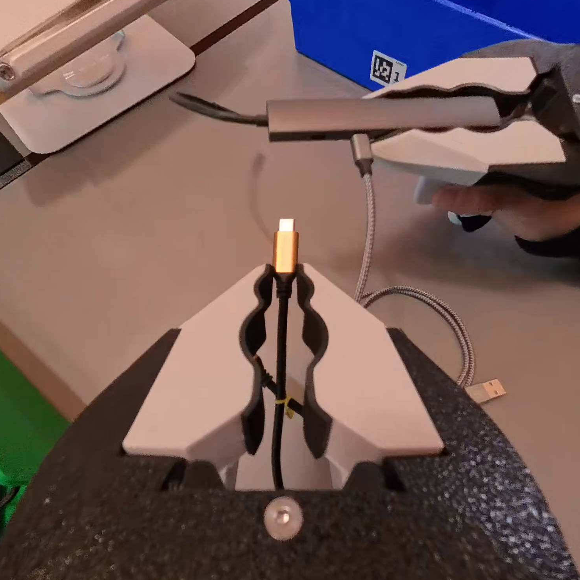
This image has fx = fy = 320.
Question: Is pixel (176, 205) at less than 14 cm from the camera? (Y/N)
Answer: N.

Question: Is pixel (305, 374) at less than 17 cm from the camera? (Y/N)
Answer: N.

Question: Is pixel (408, 488) at less than 2.9 cm from the camera? (Y/N)
Answer: N.

